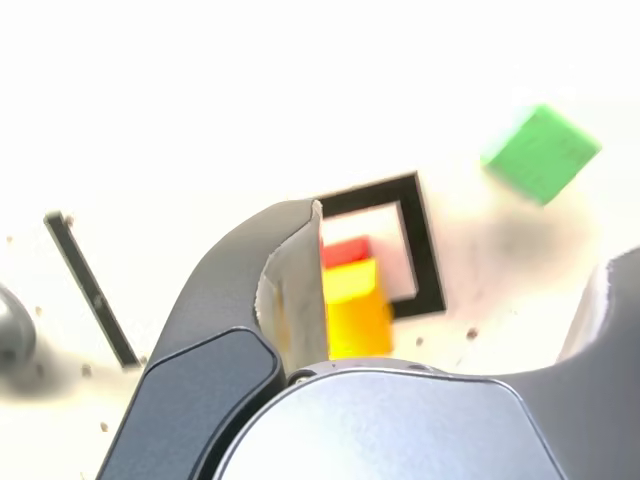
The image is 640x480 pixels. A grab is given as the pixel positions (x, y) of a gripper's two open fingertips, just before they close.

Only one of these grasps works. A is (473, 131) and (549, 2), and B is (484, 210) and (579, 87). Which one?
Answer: B

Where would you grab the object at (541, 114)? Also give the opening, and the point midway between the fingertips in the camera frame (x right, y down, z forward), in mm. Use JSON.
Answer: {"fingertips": [[487, 192], [566, 102]], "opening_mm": 64, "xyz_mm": [123, -54, 229]}

